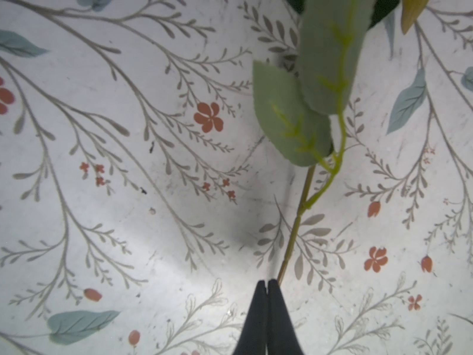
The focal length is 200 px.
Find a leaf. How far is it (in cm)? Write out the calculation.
Location: (72, 326)
Endpoints: (82, 310), (86, 337)
Apparent size = sqrt((86 - 82)^2 + (337 - 310)^2) = 27 px
Real size: about 1.4 cm
Distance = focal length * real size / apparent size = 200 * 1.4 / 27 = 10.4 cm
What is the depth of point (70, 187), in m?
0.094
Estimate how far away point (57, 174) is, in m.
0.093
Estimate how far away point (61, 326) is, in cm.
10.1
